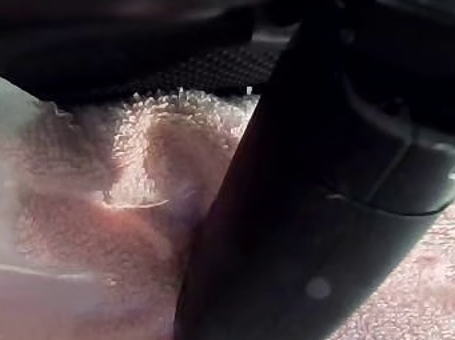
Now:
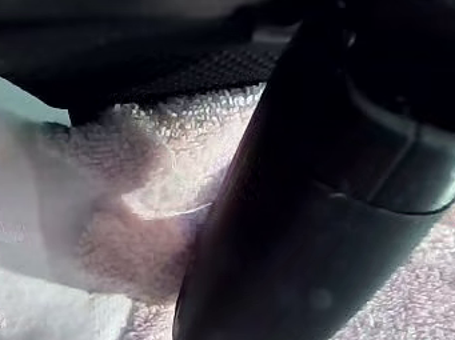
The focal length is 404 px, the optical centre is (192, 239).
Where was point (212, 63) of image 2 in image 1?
on the gripper
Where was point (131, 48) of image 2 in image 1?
on the gripper
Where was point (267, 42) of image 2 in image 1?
on the gripper
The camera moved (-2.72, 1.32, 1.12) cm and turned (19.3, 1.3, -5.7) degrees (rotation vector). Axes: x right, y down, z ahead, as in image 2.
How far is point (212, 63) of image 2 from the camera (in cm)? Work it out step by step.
In image 1: it moves with the camera, so can't triangulate
Depth ≈ 6.6 cm
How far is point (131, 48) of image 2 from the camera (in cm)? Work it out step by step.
In image 1: it moves with the camera, so can't triangulate
Depth ≈ 5.9 cm
